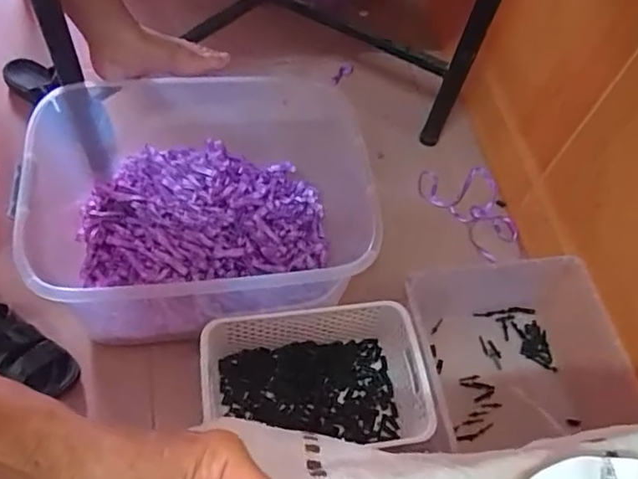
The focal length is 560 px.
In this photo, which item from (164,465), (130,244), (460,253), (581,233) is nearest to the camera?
(164,465)

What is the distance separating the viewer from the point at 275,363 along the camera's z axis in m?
0.888

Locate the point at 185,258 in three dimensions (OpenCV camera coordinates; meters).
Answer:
(-0.204, 0.029, 0.857)

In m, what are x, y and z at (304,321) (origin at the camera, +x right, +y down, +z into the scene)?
(-0.022, 0.125, 0.853)

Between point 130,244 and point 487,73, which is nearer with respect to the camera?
point 130,244

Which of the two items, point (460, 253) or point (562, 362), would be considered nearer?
point (562, 362)

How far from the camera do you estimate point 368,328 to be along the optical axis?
0.886 metres

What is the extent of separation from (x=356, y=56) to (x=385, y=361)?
0.626 m

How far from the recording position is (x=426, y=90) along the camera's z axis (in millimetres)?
1187

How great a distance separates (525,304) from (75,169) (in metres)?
0.775

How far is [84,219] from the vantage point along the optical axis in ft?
2.953

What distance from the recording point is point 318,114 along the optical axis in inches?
44.39

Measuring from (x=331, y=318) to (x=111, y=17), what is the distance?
0.571m

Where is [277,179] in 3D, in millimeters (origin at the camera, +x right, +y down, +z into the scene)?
(-73, -105, 984)

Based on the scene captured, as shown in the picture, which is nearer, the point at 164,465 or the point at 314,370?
the point at 164,465

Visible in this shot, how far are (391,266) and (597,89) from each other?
1.547 feet

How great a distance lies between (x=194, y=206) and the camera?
883mm

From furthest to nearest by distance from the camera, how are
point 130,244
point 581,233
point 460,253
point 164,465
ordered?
point 460,253 → point 581,233 → point 130,244 → point 164,465

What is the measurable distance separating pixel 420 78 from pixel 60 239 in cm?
77.1

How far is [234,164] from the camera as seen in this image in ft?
3.142

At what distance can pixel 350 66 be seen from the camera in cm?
118.6

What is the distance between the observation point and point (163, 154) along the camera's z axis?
90.4cm

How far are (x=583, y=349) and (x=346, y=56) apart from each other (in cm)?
70.8
